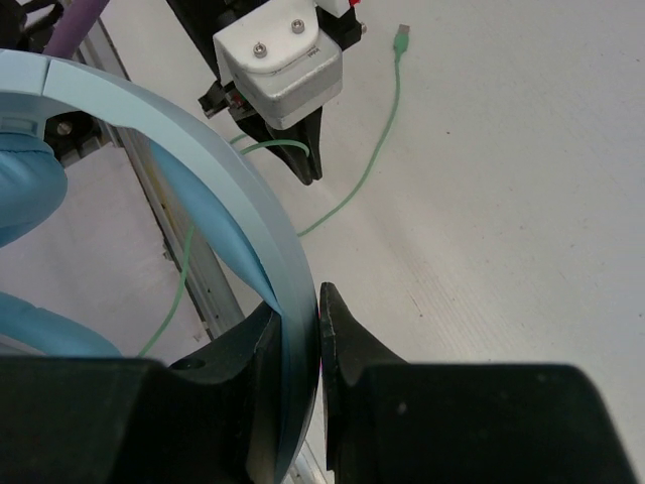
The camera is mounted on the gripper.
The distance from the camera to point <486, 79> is 0.423 metres.
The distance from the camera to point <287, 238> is 0.110 metres.
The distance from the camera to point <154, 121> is 0.096 metres.
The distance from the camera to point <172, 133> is 0.096 metres.
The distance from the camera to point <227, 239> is 0.104 metres.
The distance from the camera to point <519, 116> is 0.408 metres.
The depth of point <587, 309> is 0.360 metres.
